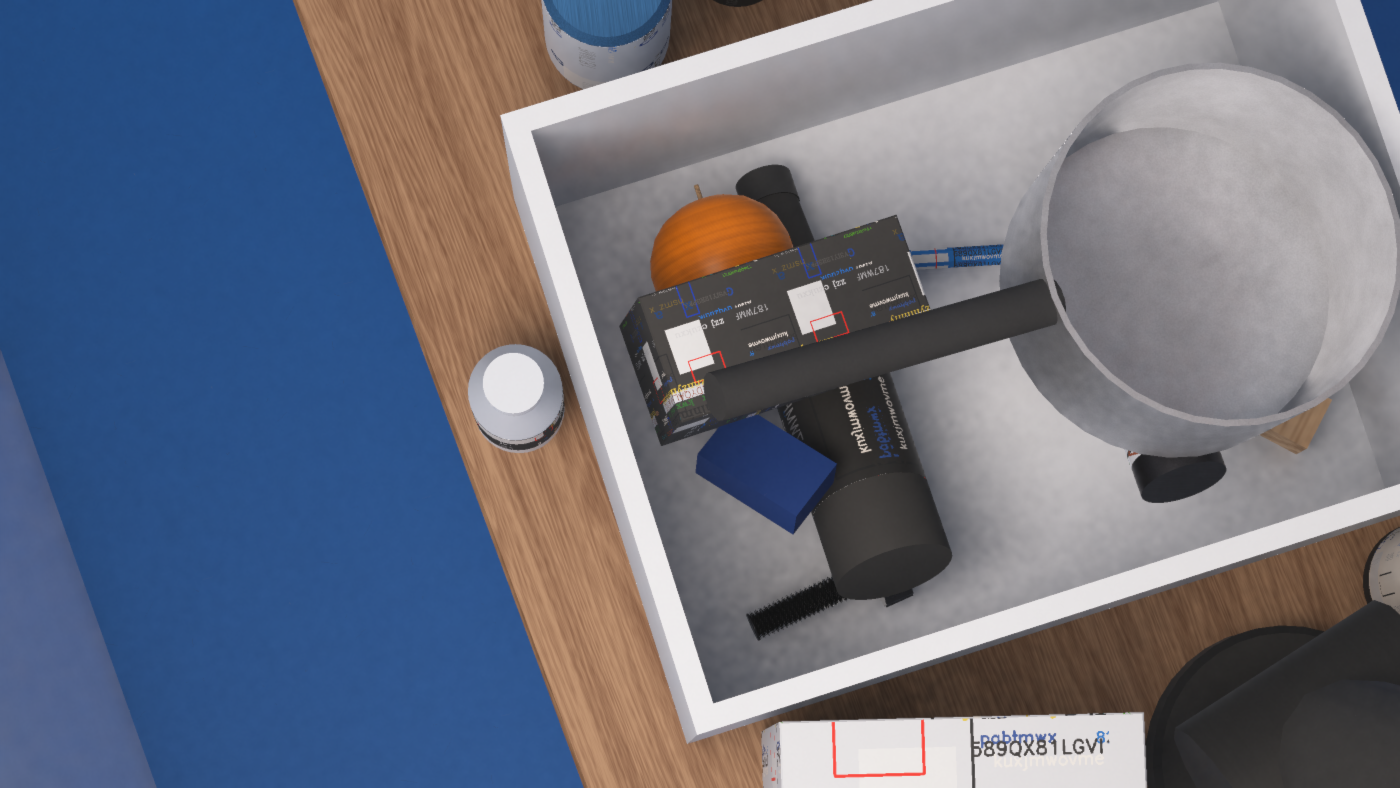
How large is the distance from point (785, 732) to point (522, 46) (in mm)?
437

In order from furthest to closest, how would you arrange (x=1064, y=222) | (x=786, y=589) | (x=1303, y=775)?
1. (x=786, y=589)
2. (x=1064, y=222)
3. (x=1303, y=775)

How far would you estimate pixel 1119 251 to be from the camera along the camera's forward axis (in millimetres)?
1656

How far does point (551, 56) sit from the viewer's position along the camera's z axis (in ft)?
5.943

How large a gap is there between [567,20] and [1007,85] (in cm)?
26.0

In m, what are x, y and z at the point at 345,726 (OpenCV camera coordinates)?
(-0.272, 0.255, 2.644)

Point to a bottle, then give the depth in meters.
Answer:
(516, 398), 1.699 meters

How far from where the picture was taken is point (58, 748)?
2222 millimetres

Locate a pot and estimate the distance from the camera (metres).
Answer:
[1162, 272], 1.657 metres

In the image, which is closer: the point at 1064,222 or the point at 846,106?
the point at 1064,222

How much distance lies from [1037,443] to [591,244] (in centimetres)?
25.6

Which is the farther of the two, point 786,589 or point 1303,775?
point 786,589

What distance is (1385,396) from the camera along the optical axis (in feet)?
5.739

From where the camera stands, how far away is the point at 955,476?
1.803 meters

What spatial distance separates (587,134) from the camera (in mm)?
1651

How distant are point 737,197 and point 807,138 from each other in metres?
0.111

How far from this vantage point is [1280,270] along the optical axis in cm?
166.6

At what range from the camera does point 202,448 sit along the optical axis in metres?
2.667

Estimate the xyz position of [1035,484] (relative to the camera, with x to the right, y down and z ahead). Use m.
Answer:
(0.175, 0.047, 1.804)
